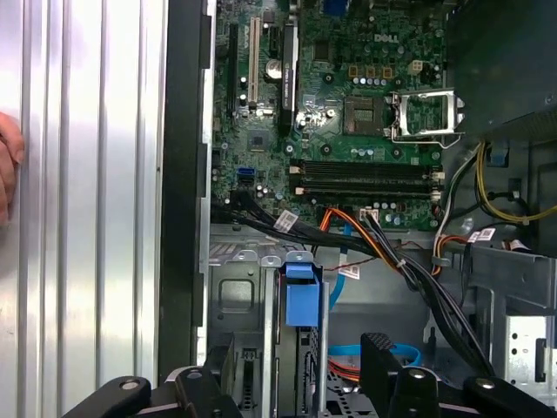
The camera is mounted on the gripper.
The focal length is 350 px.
**Quick one: depth of point x=335, y=118, in inches? Tell me briefly.**
Around 14.2 in.

**The motherboard at pixel x=349, y=112 and the disk at pixel x=302, y=303: which of them is farther from the lens? Answer in a sentence.**
I think the motherboard.

**Camera-to-drive cage at pixel x=235, y=295 range, in inches? Answer in a sentence.**
It's 14.5 in away.

**What's the distance from my viewpoint to point x=504, y=200, in inches? Tell me briefly.**
Somewhere near 14.9 in.

